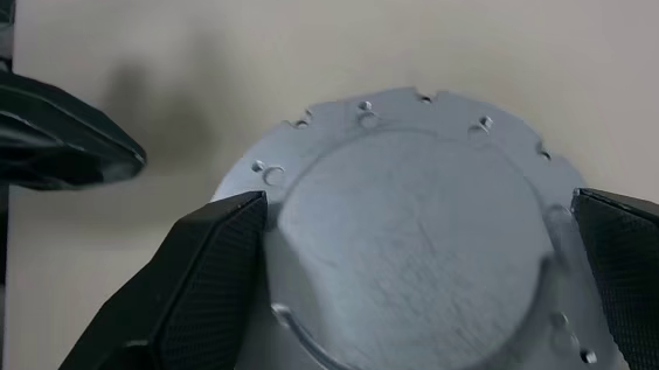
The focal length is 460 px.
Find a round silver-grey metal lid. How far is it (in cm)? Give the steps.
Location: (432, 300)
Edge pixels: (266, 269), (584, 259)
Apparent size = √((584 − 266)² + (269 − 259)²) = 318 px
Real size ≈ 6.2 cm
Distance = focal length × real size / apparent size = 460 × 6.2 / 318 = 9.0 cm
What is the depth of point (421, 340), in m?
0.08
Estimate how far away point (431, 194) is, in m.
0.10
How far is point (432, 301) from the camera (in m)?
0.08
